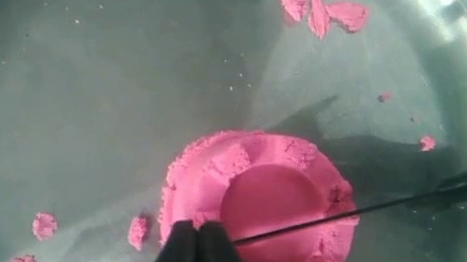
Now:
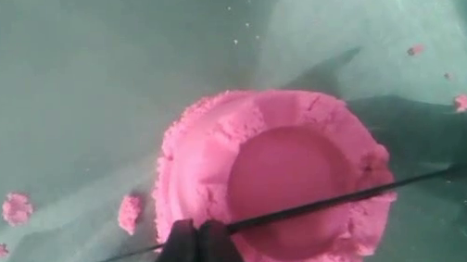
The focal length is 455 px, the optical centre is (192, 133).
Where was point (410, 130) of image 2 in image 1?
[380, 165]
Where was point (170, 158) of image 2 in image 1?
[173, 188]
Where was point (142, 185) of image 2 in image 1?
[149, 210]
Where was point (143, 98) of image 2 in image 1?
[151, 135]
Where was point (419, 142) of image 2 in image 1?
[388, 176]
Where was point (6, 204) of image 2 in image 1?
[35, 221]
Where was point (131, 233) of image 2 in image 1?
[138, 249]
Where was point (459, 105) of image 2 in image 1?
[423, 145]
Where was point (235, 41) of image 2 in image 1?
[231, 88]
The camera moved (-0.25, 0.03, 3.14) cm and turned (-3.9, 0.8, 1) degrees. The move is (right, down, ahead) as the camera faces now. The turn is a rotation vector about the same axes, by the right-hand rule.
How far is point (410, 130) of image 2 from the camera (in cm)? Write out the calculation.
Same point in image 1: (380, 165)
Lens distortion: small
Corrected for the turn = (380, 165) rotated by (3.9, -0.8, -1) degrees = (372, 131)
Shift in x = 372 - 410 = -38 px
Pixels from centre = 372 - 192 = 180 px
Depth = (focal length × move right - pixels from centre × move ahead) / shift = (455 × (-0.25) - 180 × 3.14) / (-38) = (-113.75 - 565.2) / (-38) = -678.95 / (-38) = 17.9 cm
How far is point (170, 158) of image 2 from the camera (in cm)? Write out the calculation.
Same point in image 1: (173, 188)
Lens distortion: small
Corrected for the turn = (173, 188) rotated by (3.9, -0.8, -1) degrees = (167, 157)
Shift in x = 167 - 170 = -3 px, too small to triangulate
Depth ≈ 15.6 cm
